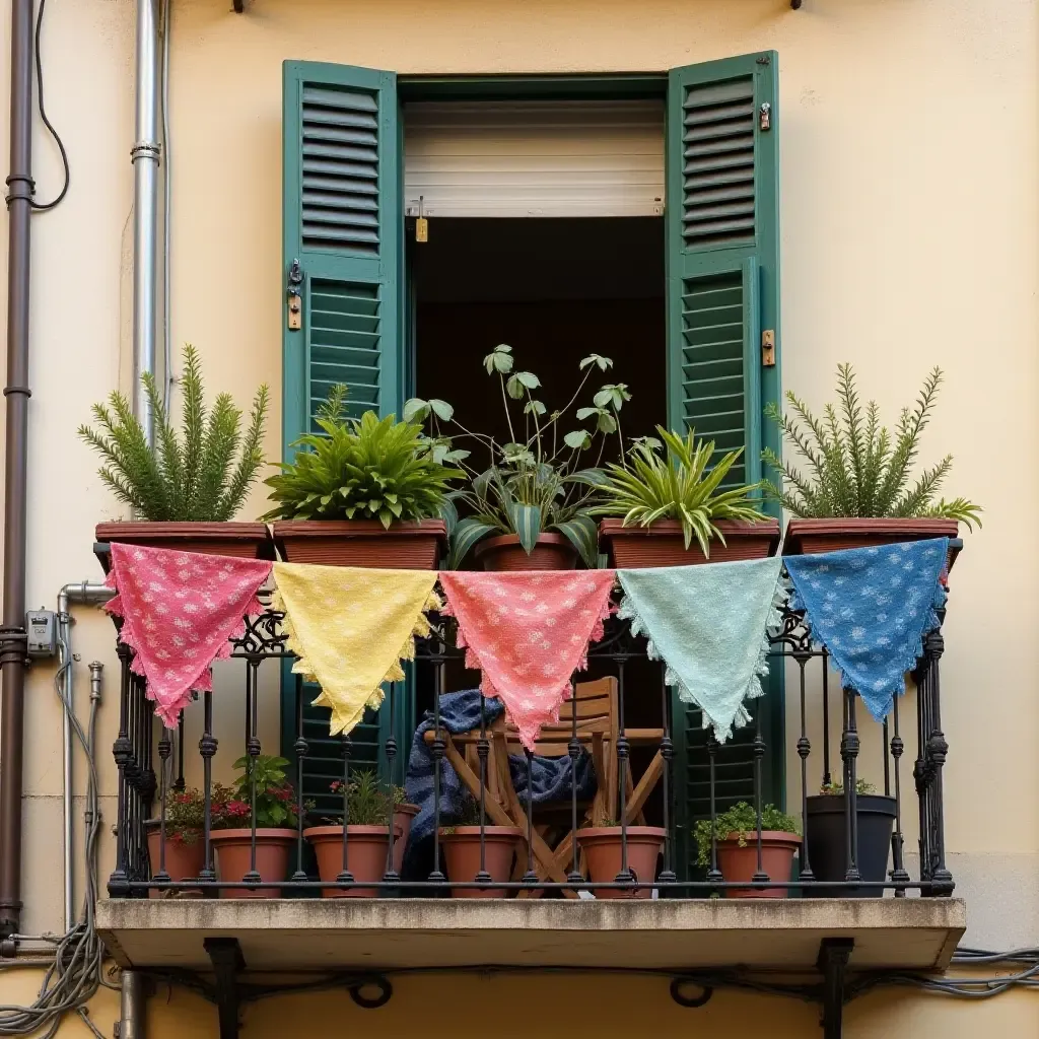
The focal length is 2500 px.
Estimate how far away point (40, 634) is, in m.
8.938
